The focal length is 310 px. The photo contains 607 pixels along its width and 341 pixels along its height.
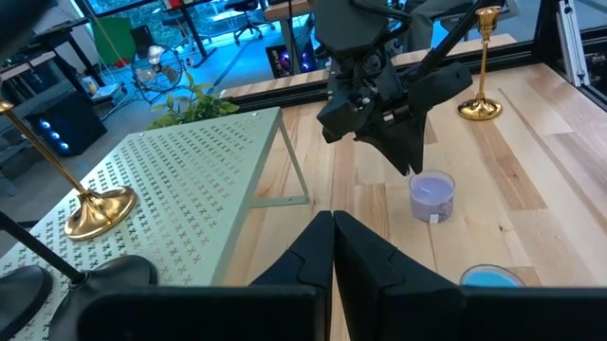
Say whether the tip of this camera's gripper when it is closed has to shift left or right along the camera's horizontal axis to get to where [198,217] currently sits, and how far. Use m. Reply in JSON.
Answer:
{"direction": "left", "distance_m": 0.100}

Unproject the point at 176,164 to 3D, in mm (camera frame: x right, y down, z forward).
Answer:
(-142, -11, 338)

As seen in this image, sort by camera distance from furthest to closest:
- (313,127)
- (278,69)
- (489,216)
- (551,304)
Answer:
(278,69) → (313,127) → (489,216) → (551,304)

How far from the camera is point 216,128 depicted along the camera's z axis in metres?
0.383

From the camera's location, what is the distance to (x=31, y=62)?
11.034 feet

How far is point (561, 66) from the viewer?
0.570 meters

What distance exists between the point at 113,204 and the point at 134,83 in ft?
13.600

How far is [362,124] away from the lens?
327mm

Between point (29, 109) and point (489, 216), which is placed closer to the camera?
point (489, 216)

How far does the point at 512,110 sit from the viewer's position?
516 millimetres

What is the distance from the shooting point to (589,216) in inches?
13.28

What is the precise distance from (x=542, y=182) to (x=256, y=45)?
163.24 inches

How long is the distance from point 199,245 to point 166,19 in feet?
15.684

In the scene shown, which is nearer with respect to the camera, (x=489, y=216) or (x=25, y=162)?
(x=489, y=216)

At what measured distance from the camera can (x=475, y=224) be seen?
366 millimetres

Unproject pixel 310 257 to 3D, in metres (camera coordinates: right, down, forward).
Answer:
(0.001, 0.019, 0.071)

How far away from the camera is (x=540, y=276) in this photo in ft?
0.994

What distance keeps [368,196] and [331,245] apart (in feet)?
1.245

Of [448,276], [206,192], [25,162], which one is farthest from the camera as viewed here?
[25,162]

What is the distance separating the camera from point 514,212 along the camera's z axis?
1.195 feet

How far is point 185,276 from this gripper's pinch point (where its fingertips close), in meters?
0.148

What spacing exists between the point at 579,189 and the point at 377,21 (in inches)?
12.70

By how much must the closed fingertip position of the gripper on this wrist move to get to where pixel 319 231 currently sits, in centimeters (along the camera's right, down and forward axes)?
(-0.6, -0.3, -2.3)

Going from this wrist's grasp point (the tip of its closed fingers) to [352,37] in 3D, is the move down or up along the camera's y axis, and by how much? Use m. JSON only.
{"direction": "up", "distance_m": 0.141}

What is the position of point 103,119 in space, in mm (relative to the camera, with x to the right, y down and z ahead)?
(-2587, -696, 3909)

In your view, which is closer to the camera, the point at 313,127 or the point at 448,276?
the point at 448,276

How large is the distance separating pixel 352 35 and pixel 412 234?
0.242 meters
